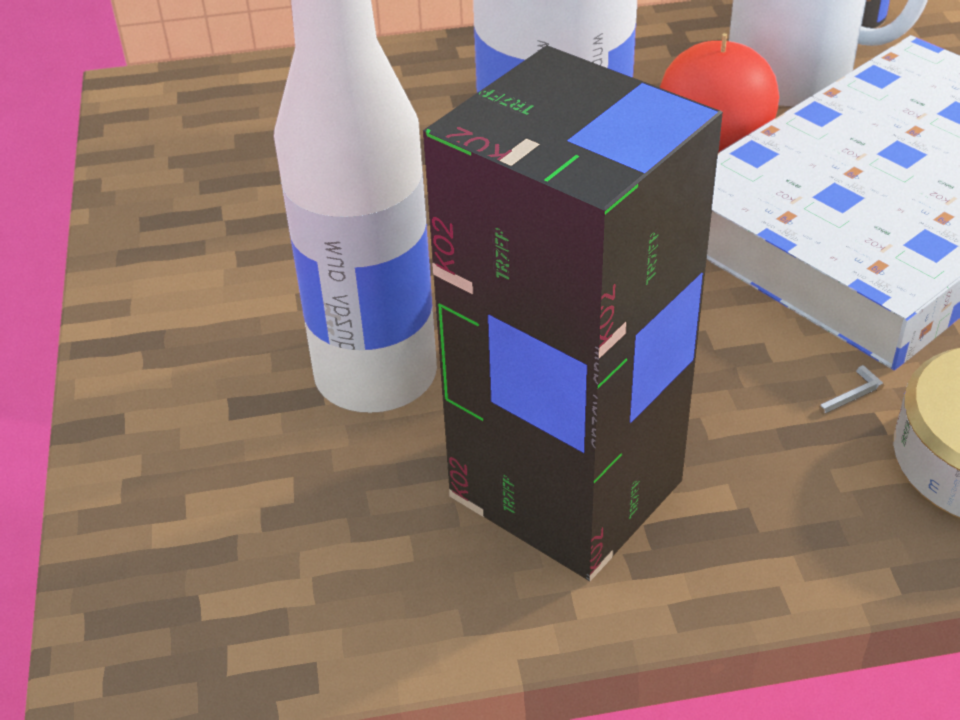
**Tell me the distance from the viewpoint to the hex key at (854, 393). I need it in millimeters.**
611 mm

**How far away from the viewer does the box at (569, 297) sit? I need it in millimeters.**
447 mm

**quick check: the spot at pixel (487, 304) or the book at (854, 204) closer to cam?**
the spot at pixel (487, 304)

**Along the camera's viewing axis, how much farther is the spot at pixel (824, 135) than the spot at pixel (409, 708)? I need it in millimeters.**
210 mm

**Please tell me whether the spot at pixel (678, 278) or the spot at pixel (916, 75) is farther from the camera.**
the spot at pixel (916, 75)

